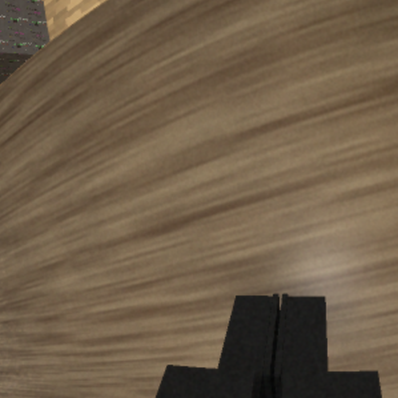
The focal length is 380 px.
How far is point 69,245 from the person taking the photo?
0.510 feet

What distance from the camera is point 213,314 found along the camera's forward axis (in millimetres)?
131

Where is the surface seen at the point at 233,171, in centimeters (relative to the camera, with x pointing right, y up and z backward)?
(1.0, 0.8, -11.6)

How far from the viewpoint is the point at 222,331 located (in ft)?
0.428

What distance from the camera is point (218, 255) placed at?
124 mm

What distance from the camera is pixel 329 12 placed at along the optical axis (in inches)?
3.68

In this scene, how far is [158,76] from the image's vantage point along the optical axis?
0.121 m

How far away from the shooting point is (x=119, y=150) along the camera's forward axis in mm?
133

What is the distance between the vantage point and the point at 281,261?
0.115 meters

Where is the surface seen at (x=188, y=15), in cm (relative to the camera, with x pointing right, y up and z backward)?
(-0.6, 5.7, -11.2)

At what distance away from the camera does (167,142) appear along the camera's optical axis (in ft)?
0.407

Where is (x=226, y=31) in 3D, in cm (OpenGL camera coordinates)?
(0.6, 5.0, -10.8)
